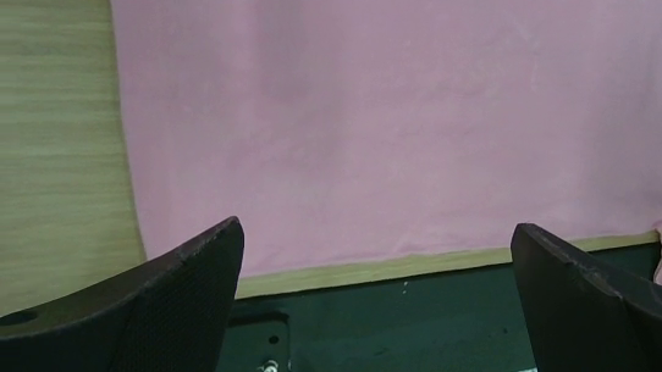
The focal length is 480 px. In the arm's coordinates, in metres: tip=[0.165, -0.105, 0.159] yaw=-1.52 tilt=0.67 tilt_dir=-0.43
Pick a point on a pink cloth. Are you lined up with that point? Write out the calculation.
Pink cloth: pixel (375, 68)
Spot straight below the gripper: (295, 133)
Error right in the image ≈ 0.050 m
Error up in the image ≈ 0.037 m
Image right, in the arm's axes = (cos(yaw), sin(yaw)) = (cos(-1.52), sin(-1.52)) = (0.051, -0.999)
Image up, in the arm's axes = (-sin(yaw), cos(yaw)) = (0.999, 0.051)
Move = error right × image right + error up × image up = 0.050 × (0.051, -0.999) + 0.037 × (0.999, 0.051) = (0.040, -0.048) m
Target = tip + move = (0.165, -0.105) + (0.040, -0.048) = (0.205, -0.153) m
Distance to move = √(0.040² + (-0.048)²) = 0.062 m
Lined up (within 0.02 m)? 0.062 ≥ 0.02, so no
